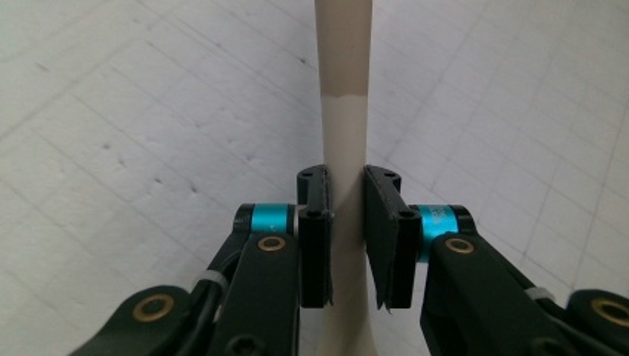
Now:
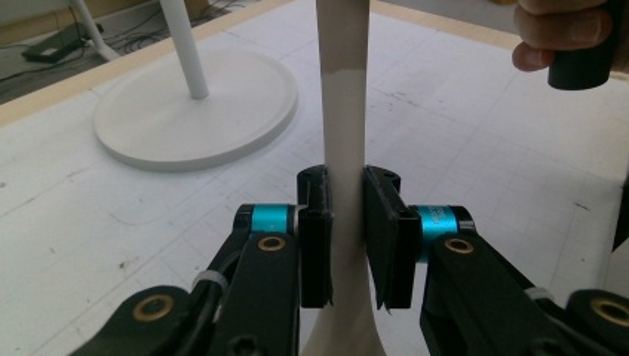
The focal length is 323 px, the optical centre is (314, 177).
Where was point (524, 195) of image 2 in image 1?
[579, 50]
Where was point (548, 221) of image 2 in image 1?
[605, 87]
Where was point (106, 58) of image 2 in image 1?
out of view
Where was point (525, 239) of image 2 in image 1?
[579, 109]
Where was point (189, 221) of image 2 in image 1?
[81, 66]
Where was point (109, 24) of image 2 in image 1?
out of view
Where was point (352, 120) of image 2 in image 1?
moved
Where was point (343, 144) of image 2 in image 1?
moved
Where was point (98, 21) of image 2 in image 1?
out of view
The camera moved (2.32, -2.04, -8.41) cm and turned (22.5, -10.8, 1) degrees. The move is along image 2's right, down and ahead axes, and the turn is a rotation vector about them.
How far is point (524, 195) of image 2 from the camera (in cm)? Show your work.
Same point in image 1: (579, 50)
Lens distortion: small
Corrected for the turn = (579, 50) rotated by (-22.5, 10.8, -1) degrees = (669, 167)
Parallax in x = 669 - 524 = 145 px
Pixels from centre = 669 - 314 = 355 px
Depth = (focal length × move right - pixels from centre × move ahead) / parallax = (323 × 2.32 - 355 × (-8.41)) / 145 = (749.36 - (-2985.55)) / 145 = 3734.91 / 145 = 25.8 cm
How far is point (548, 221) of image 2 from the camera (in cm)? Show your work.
Same point in image 1: (605, 87)
Lens distortion: small
Corrected for the turn = (605, 87) rotated by (-22.5, 10.8, -1) degrees = (722, 205)
Parallax in x = 722 - 548 = 174 px
Pixels from centre = 722 - 314 = 408 px
Depth = (focal length × move right - pixels from centre × move ahead) / parallax = (323 × 2.32 - 408 × (-8.41)) / 174 = (749.36 - (-3431.28)) / 174 = 4180.64 / 174 = 24.0 cm
